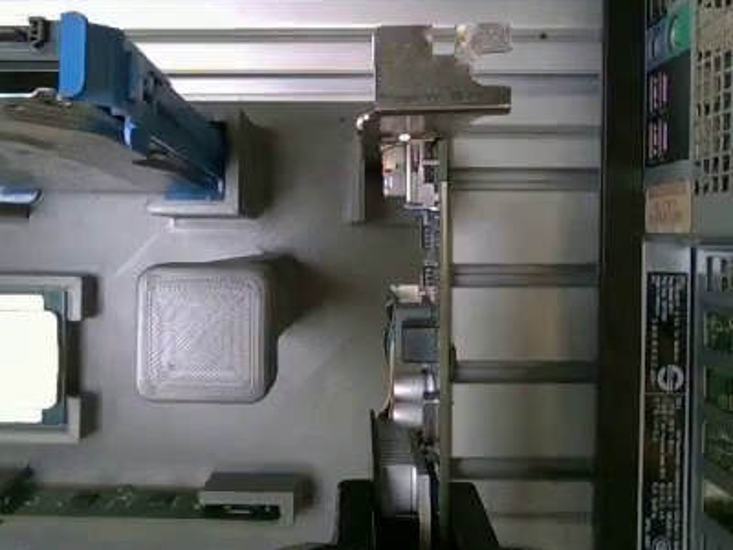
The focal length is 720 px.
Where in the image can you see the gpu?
(424, 327)

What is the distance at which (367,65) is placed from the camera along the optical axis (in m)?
0.295

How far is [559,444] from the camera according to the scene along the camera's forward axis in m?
0.301

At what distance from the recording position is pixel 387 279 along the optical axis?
29.2 centimetres

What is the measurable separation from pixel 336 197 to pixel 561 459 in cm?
14.1

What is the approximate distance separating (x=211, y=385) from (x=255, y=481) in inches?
5.67

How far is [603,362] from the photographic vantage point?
0.923 feet

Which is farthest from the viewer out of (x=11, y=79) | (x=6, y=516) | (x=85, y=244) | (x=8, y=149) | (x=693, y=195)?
(x=85, y=244)

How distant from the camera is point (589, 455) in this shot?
30.1 cm

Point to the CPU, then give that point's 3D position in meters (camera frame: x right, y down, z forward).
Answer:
(8, 354), at (-0.138, 0.031, 0.275)

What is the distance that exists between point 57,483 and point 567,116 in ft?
0.838

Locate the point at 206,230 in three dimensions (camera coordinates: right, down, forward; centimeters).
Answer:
(-6.5, -1.8, 29.0)

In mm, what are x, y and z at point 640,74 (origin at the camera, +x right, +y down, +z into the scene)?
(105, -77, 274)

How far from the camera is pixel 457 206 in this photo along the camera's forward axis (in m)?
0.297

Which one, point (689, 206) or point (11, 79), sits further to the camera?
point (689, 206)

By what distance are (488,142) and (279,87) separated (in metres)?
0.089

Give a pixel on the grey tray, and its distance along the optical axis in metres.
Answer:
(317,402), 0.293 metres

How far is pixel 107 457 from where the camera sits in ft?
0.957

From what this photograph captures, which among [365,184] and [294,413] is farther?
[294,413]

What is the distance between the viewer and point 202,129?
0.224 meters
